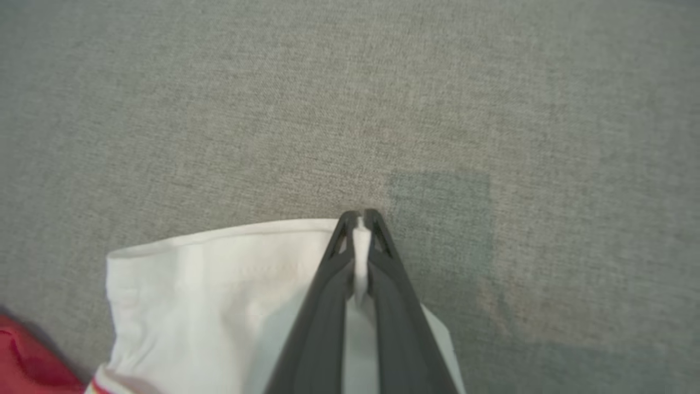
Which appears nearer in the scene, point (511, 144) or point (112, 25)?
point (511, 144)

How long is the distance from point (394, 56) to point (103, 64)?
0.497ft

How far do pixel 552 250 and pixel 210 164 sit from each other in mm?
143

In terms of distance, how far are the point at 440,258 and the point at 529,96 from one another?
7.7 cm

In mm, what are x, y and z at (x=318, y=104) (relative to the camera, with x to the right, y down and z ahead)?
(-14, -40, 119)

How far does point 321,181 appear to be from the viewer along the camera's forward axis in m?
0.113

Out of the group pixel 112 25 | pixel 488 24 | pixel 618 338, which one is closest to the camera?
pixel 618 338

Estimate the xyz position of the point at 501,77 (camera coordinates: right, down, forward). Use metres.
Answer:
(0.065, -0.050, 0.113)

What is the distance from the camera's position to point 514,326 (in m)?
0.097

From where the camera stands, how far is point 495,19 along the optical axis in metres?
0.119

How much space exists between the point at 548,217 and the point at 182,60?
17.8 cm

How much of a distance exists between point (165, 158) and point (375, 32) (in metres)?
0.113

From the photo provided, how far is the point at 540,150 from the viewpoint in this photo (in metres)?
0.106

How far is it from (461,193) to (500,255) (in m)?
0.027

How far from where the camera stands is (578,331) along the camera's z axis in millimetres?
95

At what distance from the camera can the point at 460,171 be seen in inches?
4.23

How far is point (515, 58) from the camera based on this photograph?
0.374ft

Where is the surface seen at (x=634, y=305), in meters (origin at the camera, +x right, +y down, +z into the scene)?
(0.105, 0.040, 0.094)

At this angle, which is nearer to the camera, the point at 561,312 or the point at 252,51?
the point at 561,312

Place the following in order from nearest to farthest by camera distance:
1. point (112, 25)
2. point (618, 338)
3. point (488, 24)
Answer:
point (618, 338) → point (488, 24) → point (112, 25)

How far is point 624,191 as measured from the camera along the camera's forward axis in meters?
0.100

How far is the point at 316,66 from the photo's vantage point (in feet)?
0.404
